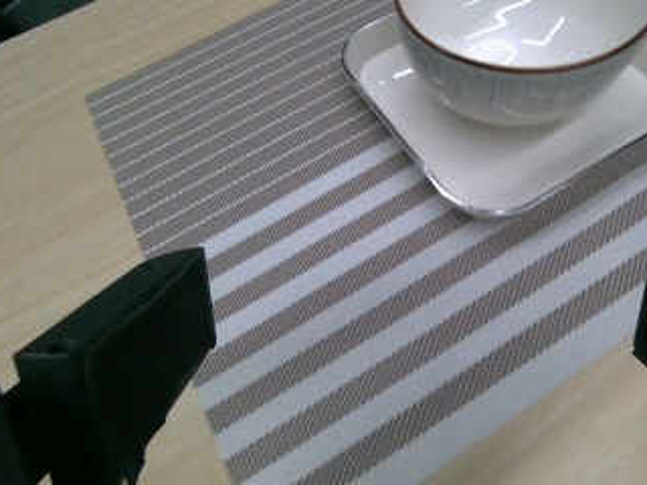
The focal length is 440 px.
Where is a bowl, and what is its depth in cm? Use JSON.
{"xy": [524, 39], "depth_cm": 26.4}
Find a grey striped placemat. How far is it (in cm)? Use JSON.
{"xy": [411, 316], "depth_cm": 20.0}
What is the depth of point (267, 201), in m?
0.236
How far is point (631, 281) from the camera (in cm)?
19.6
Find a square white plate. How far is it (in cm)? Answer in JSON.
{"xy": [496, 166], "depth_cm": 22.9}
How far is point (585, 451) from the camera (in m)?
0.169
